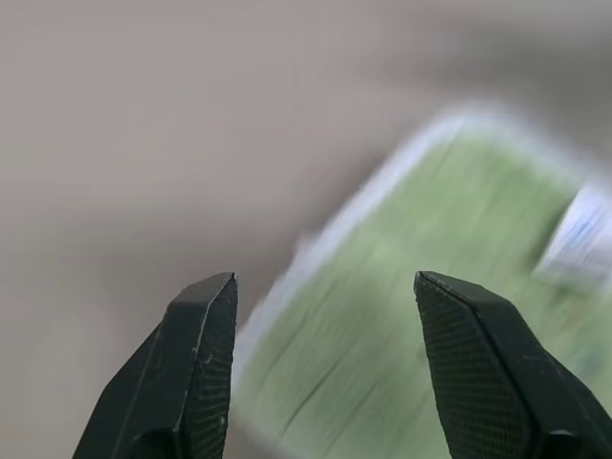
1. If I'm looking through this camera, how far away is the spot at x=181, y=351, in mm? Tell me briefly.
Somewhere near 69 mm.
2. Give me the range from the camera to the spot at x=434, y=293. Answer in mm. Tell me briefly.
About 96 mm.
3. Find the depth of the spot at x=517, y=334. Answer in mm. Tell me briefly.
Approximately 72 mm.
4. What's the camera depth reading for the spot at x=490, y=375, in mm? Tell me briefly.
Approximately 69 mm.
